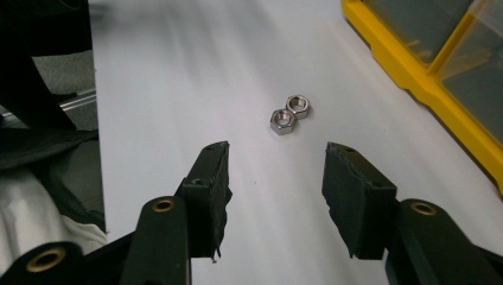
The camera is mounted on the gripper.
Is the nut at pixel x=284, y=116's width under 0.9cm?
No

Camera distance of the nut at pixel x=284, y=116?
24.0cm

